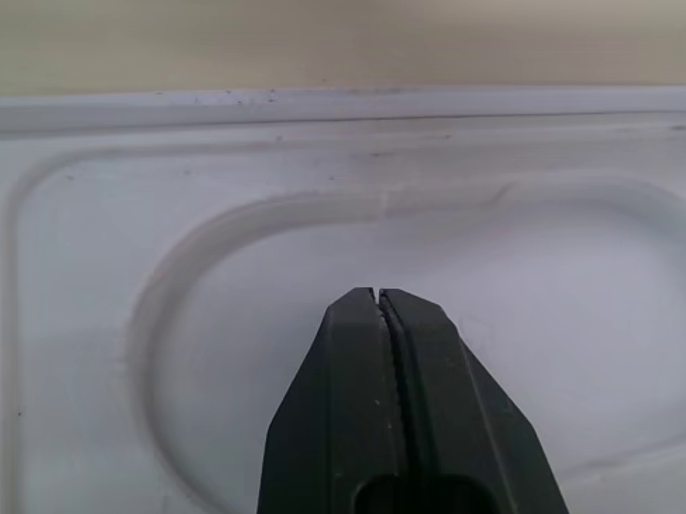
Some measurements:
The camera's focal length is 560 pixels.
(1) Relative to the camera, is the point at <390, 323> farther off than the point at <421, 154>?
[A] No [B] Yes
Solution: A
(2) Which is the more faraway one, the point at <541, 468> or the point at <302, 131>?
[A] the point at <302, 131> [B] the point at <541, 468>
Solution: A
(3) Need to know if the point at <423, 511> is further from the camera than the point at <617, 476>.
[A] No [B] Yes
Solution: A
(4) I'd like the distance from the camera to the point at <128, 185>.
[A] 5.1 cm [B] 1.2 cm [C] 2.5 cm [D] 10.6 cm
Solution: D
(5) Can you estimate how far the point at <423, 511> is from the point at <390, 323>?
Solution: 2.7 cm.
